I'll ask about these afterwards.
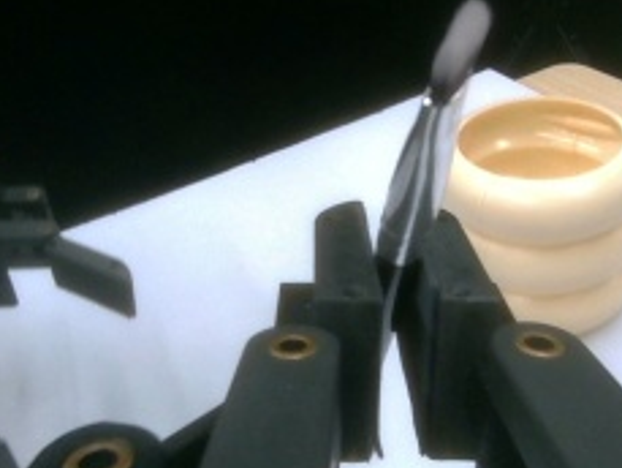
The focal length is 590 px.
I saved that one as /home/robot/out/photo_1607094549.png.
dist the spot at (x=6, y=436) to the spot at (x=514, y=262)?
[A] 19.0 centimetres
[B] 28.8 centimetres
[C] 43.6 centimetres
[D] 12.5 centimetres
B
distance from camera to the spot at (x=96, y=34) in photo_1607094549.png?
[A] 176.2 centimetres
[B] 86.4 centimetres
B
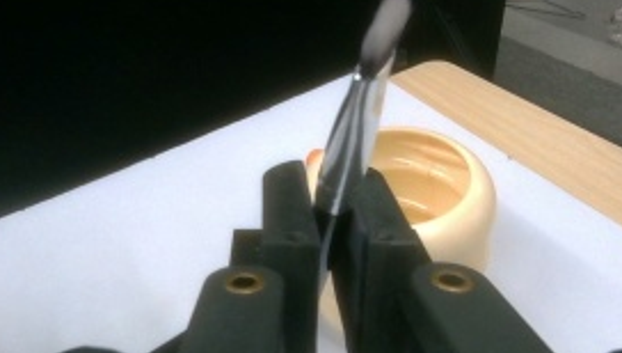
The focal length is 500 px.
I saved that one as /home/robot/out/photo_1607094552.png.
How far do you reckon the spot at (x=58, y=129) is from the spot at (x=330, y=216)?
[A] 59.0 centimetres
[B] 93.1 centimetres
B
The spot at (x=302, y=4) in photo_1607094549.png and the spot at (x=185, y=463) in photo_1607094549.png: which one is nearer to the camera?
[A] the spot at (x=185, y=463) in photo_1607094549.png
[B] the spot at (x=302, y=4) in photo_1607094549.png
A
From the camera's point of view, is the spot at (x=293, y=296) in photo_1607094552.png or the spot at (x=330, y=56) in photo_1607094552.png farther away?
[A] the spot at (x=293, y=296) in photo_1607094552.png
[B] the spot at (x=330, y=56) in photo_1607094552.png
B
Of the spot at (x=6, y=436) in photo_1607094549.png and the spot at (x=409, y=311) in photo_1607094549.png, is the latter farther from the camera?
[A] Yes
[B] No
B
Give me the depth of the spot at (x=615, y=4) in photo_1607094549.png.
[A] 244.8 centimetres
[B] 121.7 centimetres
B
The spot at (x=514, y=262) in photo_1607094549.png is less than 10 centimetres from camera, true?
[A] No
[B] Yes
A
